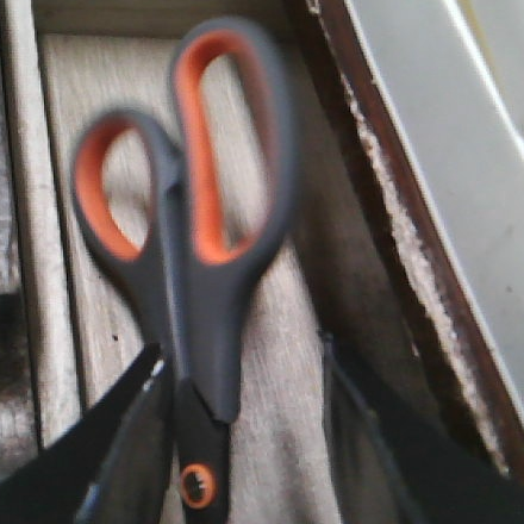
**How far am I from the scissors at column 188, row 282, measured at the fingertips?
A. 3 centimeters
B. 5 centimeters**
A

